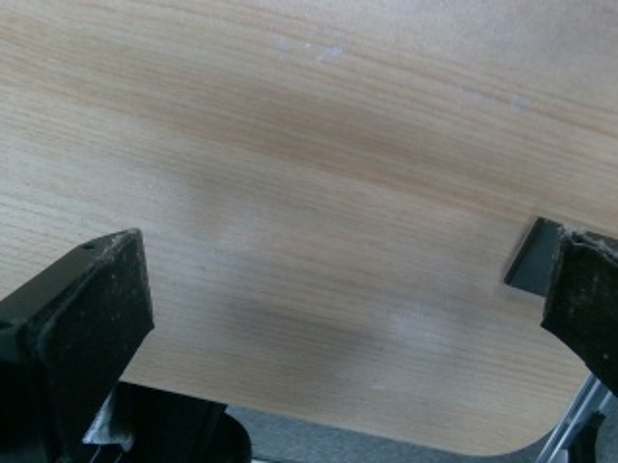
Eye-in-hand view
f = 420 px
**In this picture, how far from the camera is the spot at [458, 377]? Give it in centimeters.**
12.7 centimeters

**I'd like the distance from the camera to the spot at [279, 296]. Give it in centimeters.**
12.1 centimeters

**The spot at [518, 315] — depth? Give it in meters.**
0.120 meters

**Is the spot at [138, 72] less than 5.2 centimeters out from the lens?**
no

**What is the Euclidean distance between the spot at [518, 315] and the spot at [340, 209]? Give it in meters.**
0.061 meters

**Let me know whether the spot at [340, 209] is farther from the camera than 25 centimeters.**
no

